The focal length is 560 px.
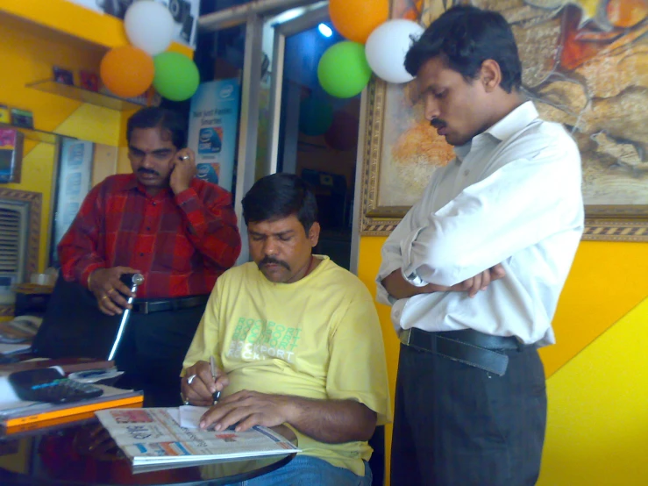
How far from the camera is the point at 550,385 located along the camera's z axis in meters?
1.76

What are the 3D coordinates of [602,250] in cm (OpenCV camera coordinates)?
(84, 2, 168)

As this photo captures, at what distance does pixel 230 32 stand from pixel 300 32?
47cm

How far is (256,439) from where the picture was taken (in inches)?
43.1

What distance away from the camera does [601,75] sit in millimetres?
1697

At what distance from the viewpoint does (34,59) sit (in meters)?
3.00

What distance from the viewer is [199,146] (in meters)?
3.26

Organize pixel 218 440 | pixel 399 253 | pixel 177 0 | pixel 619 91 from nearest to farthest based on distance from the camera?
pixel 218 440, pixel 399 253, pixel 619 91, pixel 177 0

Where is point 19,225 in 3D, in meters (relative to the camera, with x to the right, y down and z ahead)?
(-1.62, -0.09, 2.98)

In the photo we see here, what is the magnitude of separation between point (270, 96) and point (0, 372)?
2.15 m

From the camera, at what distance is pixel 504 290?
111 centimetres

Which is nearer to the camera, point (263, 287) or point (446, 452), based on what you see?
point (446, 452)

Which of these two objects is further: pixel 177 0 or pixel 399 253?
pixel 177 0

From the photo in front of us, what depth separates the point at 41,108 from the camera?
309 cm

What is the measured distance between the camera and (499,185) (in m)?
1.03

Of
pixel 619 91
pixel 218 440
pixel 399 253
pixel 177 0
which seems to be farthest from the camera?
pixel 177 0

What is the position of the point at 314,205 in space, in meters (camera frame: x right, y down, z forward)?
(-0.03, -0.12, 1.73)

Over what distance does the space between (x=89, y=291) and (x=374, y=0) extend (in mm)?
1525

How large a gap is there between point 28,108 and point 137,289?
5.07 feet

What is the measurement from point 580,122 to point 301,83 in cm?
175

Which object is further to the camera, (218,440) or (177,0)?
(177,0)

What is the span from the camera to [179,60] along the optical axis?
2.81m

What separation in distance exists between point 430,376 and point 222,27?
104 inches
